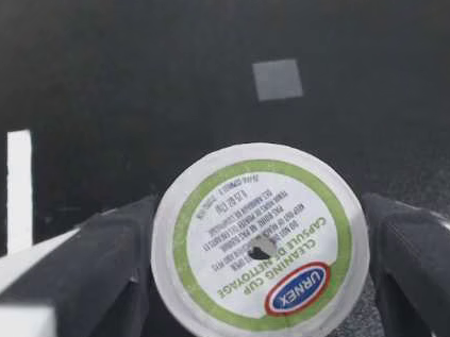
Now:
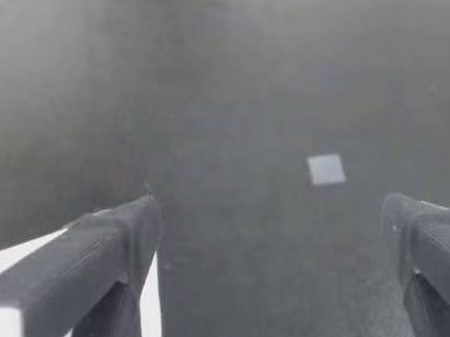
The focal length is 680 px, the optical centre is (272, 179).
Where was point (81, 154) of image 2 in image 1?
out of view
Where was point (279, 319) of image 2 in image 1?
hidden
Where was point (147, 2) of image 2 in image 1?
out of view
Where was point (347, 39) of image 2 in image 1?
out of view
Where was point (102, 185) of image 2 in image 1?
out of view
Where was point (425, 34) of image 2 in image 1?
out of view
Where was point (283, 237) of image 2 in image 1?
hidden
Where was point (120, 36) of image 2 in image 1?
out of view
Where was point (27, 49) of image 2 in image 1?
out of view
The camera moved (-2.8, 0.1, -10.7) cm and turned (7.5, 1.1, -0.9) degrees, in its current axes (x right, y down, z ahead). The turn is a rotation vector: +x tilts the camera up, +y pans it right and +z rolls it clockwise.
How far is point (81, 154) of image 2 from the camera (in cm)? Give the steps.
In image 1: out of view, so can't triangulate
Depth by eye ≈ 35.5 cm
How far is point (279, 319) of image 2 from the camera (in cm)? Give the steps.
In image 1: hidden, so can't triangulate
Depth by eye ≈ 32.2 cm
